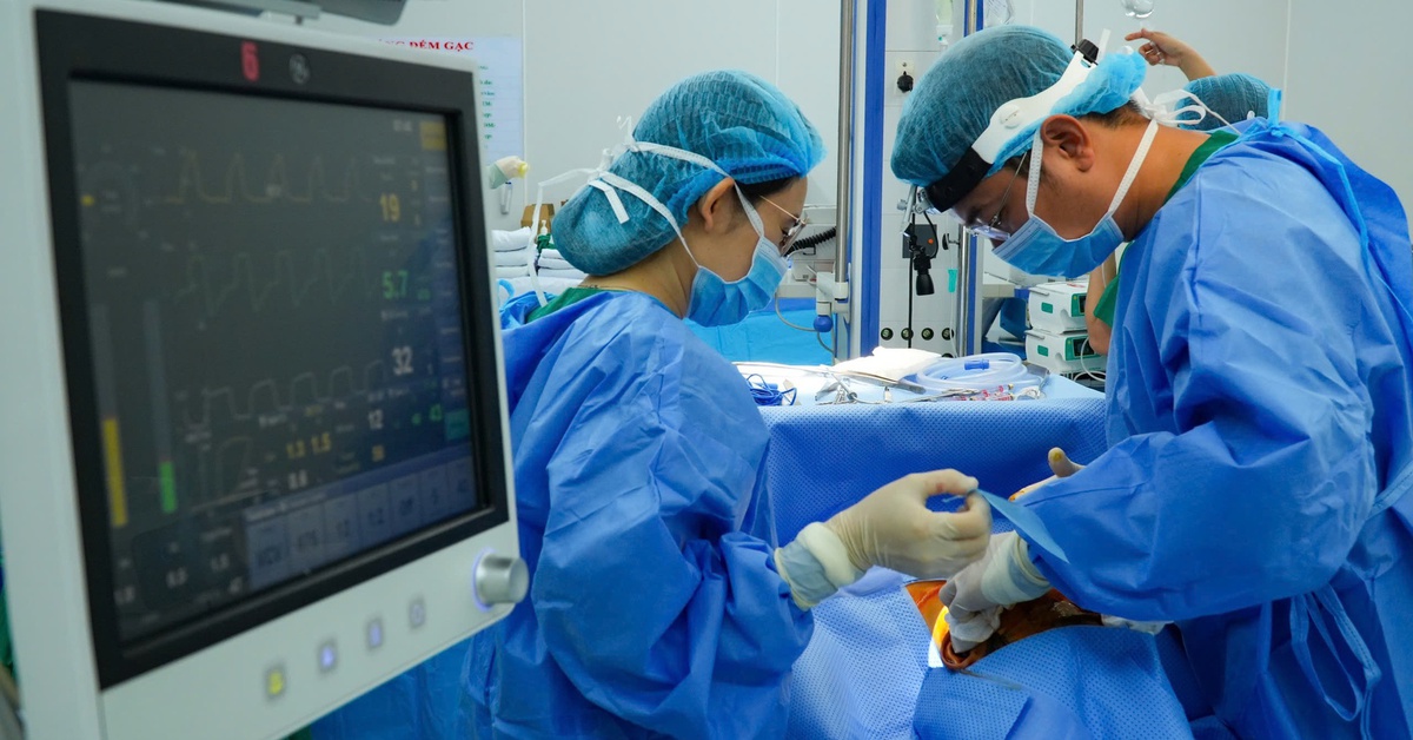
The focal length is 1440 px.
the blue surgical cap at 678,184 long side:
0.33 metres
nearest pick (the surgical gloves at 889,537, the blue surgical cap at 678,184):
the surgical gloves
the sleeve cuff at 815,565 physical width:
0.09 metres
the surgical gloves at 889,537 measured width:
0.09 metres
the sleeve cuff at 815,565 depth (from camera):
1.48 metres
